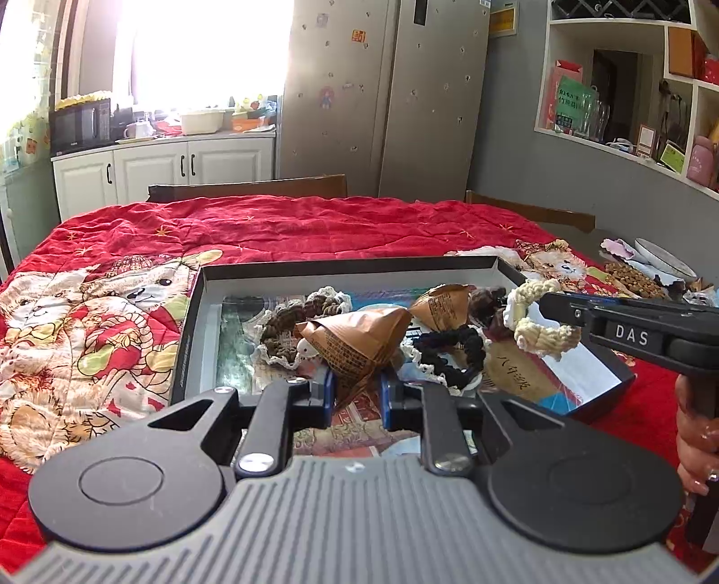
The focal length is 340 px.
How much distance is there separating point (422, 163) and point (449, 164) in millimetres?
145

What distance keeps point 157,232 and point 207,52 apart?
1.94 metres

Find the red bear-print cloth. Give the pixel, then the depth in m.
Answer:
(90, 324), 0.240 m

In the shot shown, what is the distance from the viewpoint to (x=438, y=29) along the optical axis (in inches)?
44.99

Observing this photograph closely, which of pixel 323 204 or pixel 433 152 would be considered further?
pixel 433 152

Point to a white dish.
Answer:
[661, 258]

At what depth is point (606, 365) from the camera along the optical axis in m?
0.22

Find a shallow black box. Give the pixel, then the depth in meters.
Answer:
(189, 333), 0.214 meters

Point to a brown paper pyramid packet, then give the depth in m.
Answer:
[355,337], 0.133 m

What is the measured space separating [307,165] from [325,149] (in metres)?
0.10

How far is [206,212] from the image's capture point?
49.5 cm

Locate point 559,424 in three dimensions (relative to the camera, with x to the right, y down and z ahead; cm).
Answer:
(5.1, 3.5, 6.8)

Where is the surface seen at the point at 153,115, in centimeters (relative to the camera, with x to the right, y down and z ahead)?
(-119.5, -100.2, 152.2)

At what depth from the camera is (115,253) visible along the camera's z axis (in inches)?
14.05

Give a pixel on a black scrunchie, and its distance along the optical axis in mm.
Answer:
[450,344], 247 mm

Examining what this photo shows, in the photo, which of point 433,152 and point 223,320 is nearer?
point 223,320

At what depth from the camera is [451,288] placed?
27.2 centimetres

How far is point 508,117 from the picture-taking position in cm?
129.4

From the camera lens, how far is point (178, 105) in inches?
65.80

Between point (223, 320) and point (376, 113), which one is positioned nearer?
point (223, 320)

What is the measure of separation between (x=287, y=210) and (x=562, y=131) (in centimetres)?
115.6

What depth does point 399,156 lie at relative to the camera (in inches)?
55.84
